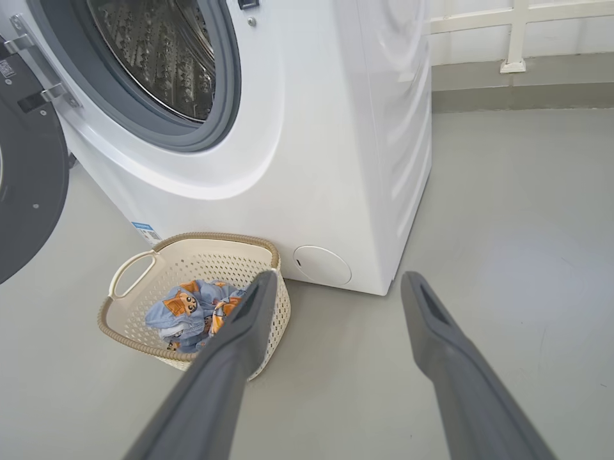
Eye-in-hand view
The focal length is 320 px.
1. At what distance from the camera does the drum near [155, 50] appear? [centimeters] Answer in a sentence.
In camera coordinates, the drum near [155, 50] has a depth of 56 centimetres.
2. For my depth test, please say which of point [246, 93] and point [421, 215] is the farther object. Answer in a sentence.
Ranking point [246, 93] and point [421, 215] by depth, the farther comes out as point [421, 215].
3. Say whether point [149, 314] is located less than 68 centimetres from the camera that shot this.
yes
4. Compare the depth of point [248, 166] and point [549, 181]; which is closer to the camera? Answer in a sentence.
Between point [248, 166] and point [549, 181], the one that comes first in depth is point [248, 166].
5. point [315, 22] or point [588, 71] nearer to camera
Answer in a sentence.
Between point [315, 22] and point [588, 71], the one more in the foreground is point [315, 22].
